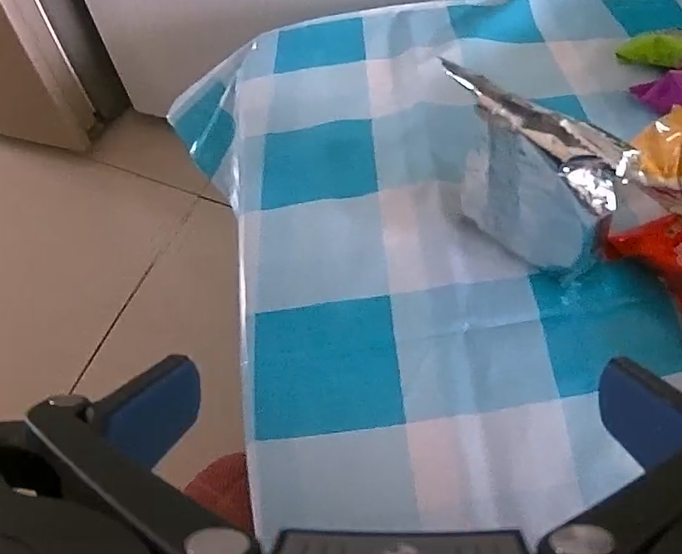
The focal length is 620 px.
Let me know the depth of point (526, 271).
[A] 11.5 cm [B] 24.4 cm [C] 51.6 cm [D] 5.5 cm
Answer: [B] 24.4 cm
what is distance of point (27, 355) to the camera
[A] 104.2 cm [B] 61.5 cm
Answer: [B] 61.5 cm
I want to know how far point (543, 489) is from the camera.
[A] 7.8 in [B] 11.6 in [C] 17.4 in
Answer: [A] 7.8 in
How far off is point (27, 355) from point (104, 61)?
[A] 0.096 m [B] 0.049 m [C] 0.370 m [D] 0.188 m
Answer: [C] 0.370 m
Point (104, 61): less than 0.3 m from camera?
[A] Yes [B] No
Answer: [B] No
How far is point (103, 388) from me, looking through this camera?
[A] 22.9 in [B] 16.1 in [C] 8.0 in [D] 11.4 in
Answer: [A] 22.9 in
